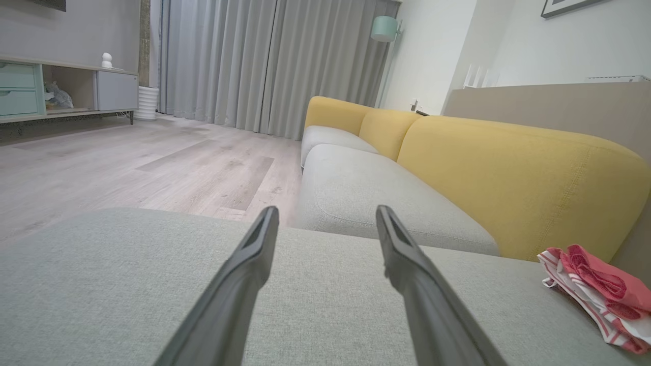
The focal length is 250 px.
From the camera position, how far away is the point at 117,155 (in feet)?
5.150

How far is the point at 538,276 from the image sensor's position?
18.10 inches

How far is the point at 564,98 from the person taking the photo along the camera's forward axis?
938 mm

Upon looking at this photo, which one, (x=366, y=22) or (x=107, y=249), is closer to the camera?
(x=107, y=249)

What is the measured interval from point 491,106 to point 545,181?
0.868 m

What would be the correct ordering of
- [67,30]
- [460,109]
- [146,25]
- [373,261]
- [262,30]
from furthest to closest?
[262,30] > [146,25] > [67,30] > [460,109] > [373,261]

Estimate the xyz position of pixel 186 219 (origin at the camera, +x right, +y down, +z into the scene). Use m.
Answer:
(-0.228, 0.043, 0.407)

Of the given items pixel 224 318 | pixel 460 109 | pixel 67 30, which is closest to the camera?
pixel 224 318

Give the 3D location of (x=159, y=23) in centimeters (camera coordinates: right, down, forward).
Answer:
(-206.4, -213.0, 299.5)

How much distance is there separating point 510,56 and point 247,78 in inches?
114.86

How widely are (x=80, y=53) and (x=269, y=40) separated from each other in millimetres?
1985

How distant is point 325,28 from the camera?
320.5 centimetres

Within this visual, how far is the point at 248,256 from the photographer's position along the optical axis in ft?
0.251

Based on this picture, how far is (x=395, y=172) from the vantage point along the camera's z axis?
114.7cm

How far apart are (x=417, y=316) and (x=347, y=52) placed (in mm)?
3803

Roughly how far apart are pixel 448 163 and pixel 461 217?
17.06 inches

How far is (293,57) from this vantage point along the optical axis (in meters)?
3.279

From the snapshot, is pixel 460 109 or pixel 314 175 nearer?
pixel 314 175

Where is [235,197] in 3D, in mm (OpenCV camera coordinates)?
(-496, 20, 1369)

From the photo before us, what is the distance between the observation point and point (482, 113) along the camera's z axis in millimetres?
1395

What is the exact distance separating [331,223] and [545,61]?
1.622 metres

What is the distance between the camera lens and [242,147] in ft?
8.143

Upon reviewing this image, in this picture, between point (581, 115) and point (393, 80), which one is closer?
point (581, 115)
